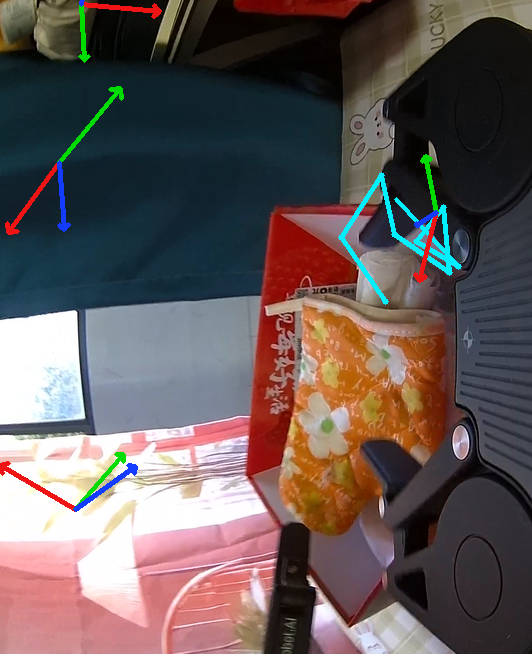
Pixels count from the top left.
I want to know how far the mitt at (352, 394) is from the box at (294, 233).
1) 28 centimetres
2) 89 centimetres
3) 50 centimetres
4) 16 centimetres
4)
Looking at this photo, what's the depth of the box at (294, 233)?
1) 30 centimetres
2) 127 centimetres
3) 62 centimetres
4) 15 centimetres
1)
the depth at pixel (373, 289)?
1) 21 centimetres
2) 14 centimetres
1)
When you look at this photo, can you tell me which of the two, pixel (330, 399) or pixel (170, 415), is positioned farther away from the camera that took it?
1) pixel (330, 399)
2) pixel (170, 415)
2)
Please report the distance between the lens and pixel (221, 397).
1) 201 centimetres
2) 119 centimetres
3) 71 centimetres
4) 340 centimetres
1)
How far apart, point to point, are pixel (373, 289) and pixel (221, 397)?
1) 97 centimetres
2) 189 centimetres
2)
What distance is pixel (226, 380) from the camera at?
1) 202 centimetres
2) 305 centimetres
1)
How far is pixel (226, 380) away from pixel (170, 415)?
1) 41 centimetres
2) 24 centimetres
1)
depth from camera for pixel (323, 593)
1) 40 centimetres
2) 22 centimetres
2)
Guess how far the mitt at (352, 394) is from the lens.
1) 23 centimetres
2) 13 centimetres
1)
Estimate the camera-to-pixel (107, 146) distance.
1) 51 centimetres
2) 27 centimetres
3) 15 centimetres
2)
